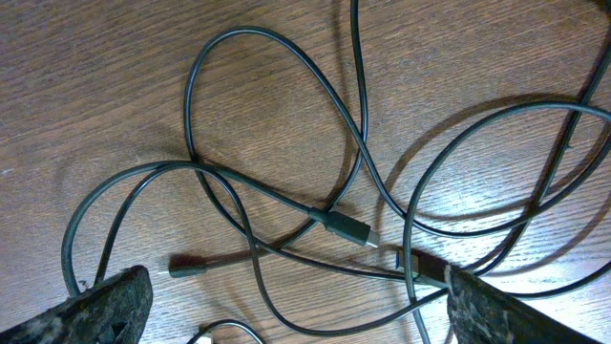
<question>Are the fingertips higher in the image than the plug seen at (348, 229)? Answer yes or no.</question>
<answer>No</answer>
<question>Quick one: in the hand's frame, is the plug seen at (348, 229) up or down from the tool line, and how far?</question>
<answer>Down 3.1 cm</answer>
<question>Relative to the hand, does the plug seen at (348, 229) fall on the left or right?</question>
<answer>Right</answer>
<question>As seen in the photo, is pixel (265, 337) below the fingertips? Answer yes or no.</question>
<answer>Yes</answer>
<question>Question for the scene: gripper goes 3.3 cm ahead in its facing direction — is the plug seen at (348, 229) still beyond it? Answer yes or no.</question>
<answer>Yes</answer>
